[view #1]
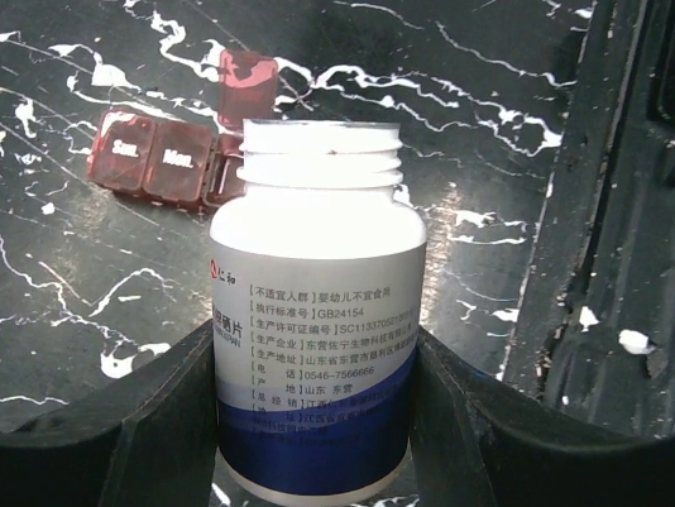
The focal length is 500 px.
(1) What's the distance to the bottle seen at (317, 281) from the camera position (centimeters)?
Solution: 9.5
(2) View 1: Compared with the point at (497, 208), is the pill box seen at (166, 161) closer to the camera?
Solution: Yes
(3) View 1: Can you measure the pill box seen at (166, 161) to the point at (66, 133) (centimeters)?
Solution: 6.9
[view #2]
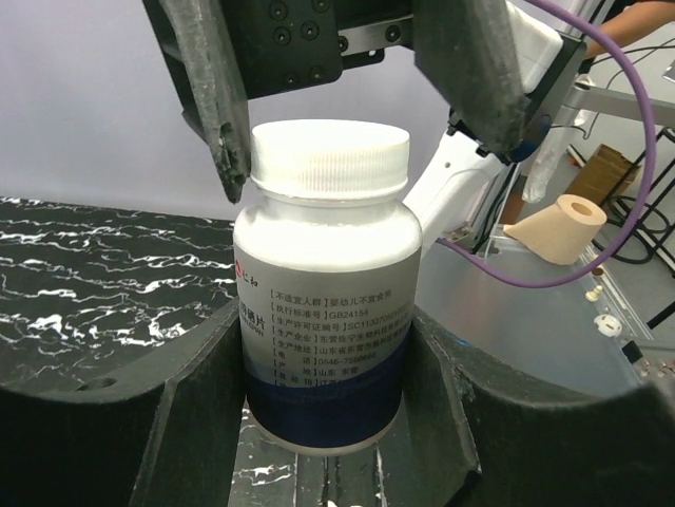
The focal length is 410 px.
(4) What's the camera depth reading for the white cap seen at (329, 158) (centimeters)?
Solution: 8.6
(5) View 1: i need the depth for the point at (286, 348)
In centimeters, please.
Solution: 9.9
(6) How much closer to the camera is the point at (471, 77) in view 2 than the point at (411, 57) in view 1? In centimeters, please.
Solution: 19.0
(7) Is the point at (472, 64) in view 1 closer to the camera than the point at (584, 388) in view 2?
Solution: Yes
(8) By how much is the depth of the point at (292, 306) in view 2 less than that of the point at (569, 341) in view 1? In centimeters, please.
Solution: 17.8
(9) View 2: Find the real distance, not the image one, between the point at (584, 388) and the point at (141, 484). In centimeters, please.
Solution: 71.7
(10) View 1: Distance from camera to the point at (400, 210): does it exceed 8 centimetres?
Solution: Yes
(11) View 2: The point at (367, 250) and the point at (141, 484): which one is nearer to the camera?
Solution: point at (141, 484)
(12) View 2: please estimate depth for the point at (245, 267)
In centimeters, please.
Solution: 10.2
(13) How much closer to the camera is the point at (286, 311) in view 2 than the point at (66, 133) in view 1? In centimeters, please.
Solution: 16.6
